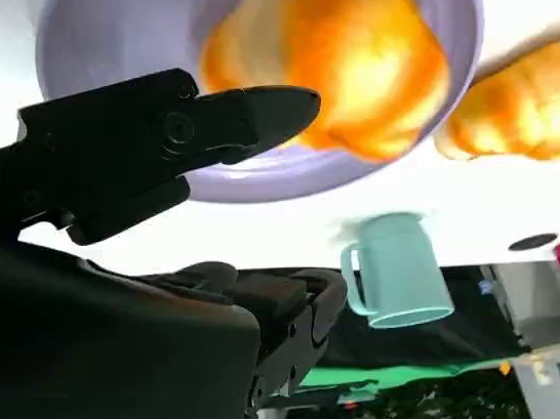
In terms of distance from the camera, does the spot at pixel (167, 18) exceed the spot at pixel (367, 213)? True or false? false
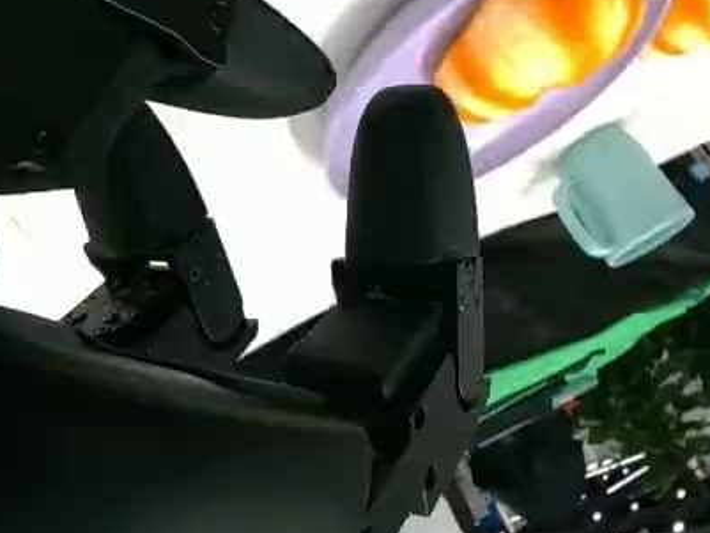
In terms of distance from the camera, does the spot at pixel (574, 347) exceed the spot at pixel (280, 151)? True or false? true
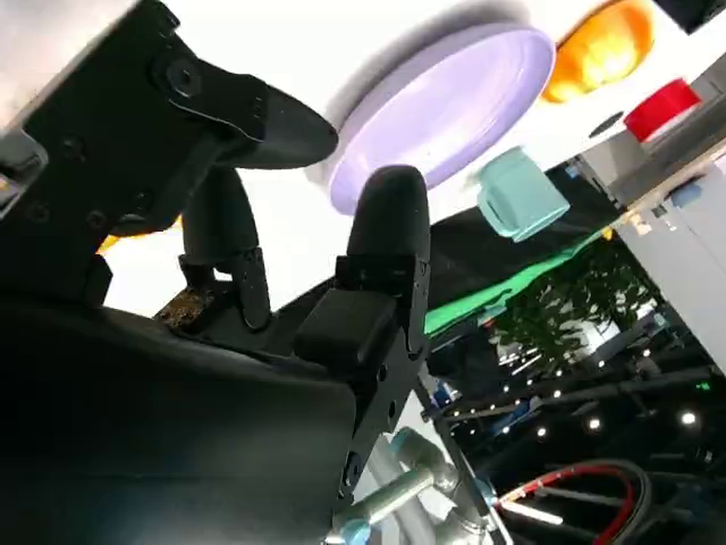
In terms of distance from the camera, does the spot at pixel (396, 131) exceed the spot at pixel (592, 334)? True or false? false
